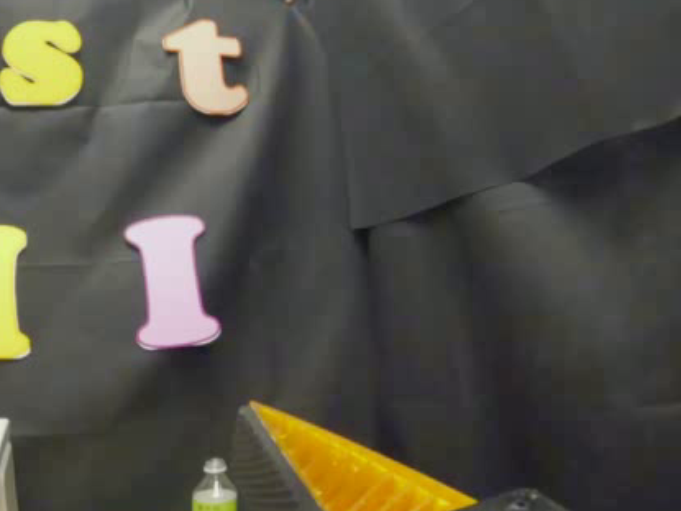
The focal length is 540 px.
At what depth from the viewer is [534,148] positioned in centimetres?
83.1

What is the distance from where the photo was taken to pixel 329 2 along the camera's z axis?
4.104 feet

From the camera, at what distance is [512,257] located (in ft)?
2.825

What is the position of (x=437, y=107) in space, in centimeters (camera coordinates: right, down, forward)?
(21.0, -30.6, 99.5)

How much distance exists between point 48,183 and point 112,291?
0.290 meters

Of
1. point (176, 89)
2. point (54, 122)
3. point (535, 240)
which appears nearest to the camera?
point (535, 240)

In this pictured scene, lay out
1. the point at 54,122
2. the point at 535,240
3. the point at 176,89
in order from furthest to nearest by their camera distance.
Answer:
the point at 176,89
the point at 54,122
the point at 535,240

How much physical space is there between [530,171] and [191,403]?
0.780 meters

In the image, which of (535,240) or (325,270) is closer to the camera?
(535,240)

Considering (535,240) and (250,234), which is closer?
(535,240)

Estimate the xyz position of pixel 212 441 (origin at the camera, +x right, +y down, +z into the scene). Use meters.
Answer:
(-0.223, 0.424, 0.990)

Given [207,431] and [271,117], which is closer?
[207,431]

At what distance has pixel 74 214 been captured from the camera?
945mm

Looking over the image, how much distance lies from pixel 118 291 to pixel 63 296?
0.111m

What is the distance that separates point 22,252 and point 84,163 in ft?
0.828

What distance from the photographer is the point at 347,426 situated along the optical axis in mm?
1105

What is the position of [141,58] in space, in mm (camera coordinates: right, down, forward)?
(-427, -517, 1073)

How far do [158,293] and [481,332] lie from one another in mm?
622

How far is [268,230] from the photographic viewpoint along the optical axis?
1.130 m

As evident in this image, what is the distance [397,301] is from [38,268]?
2.379ft

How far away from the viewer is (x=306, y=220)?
1.154 m

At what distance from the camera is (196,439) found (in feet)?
3.197

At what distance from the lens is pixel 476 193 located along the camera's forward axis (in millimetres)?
926
